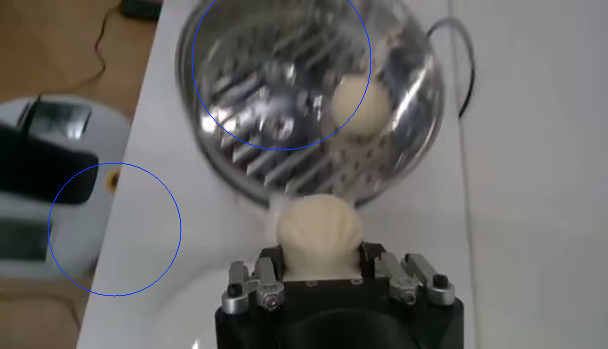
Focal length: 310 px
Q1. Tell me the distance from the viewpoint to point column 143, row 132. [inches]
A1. Approx. 20.1 in.

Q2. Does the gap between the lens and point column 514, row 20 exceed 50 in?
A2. Nope.

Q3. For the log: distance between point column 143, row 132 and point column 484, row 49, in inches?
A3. Approx. 26.2 in.

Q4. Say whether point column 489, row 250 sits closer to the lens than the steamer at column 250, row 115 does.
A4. Nope.

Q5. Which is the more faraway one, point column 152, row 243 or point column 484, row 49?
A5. Point column 484, row 49.

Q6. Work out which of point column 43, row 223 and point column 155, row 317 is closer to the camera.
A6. Point column 155, row 317.

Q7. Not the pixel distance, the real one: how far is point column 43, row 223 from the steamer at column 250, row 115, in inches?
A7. Approx. 33.3 in.

